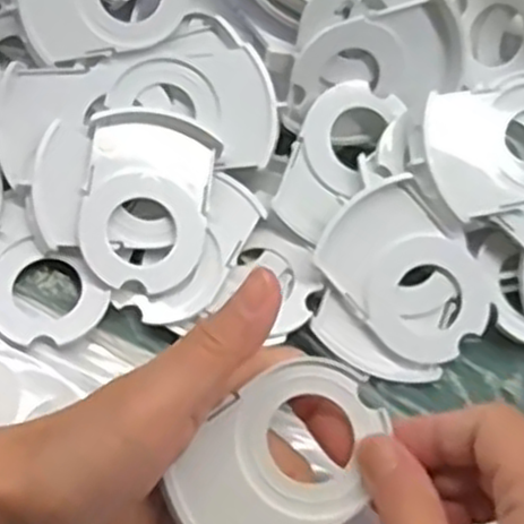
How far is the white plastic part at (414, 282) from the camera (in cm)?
34.4
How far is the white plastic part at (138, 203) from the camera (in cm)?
35.1
